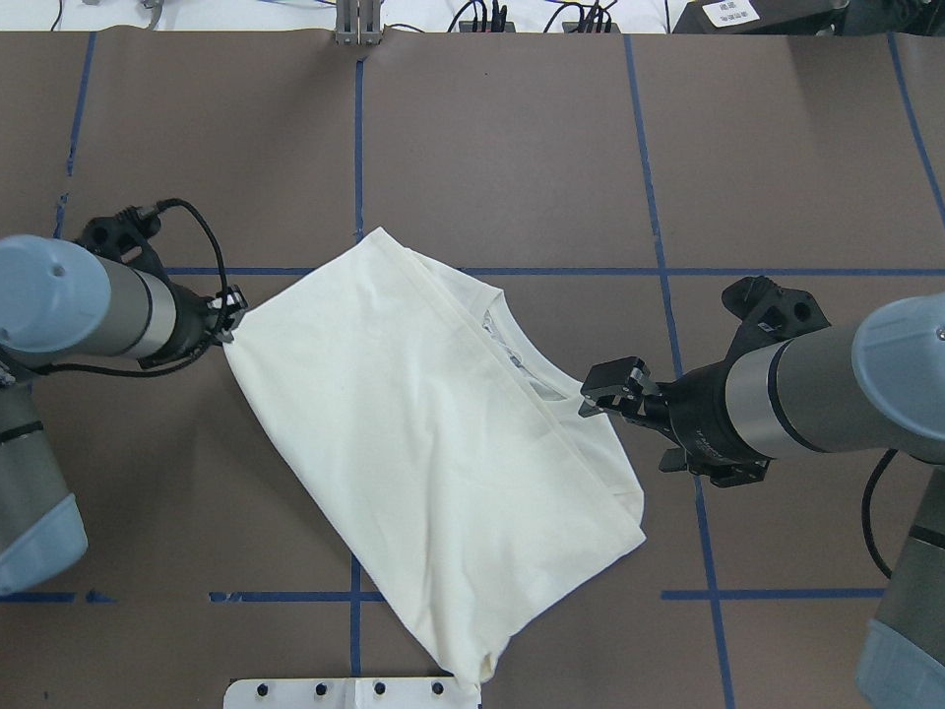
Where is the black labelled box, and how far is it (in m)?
(703, 17), 1.117 m
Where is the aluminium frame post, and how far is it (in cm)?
(356, 22), 99.5 cm
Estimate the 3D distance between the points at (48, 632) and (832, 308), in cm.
101.9
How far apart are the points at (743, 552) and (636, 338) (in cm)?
27.6
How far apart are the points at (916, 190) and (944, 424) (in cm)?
81.4
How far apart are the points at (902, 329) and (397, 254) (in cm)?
60.6
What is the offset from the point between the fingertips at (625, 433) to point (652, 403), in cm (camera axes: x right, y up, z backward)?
-1.4, 3.5, 9.7
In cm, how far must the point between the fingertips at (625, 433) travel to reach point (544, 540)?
18.5
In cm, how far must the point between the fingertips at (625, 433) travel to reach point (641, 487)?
18.8
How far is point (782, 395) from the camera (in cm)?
41.7
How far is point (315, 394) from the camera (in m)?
0.803
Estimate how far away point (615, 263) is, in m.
0.905
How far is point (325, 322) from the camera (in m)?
0.835
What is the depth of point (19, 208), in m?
0.931
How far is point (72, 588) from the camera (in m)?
0.759
